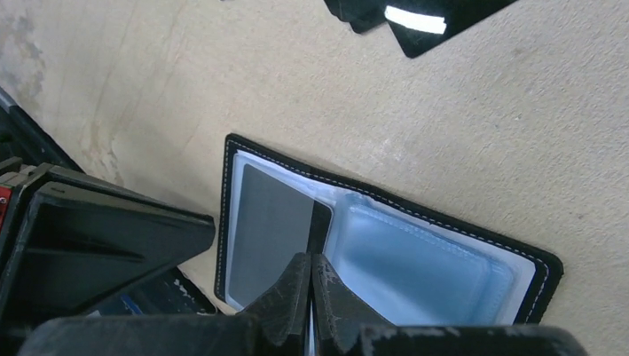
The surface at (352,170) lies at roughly 0.166 m from the camera.
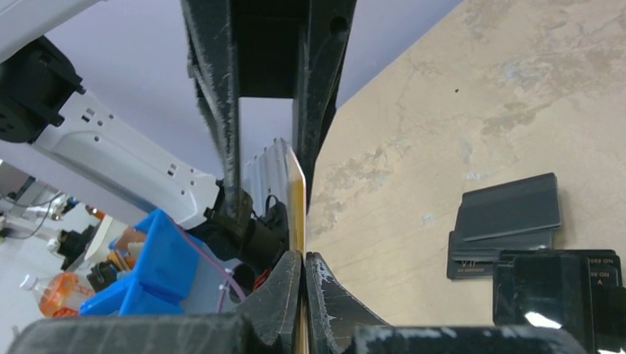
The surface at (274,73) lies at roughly 0.203 m from the camera.
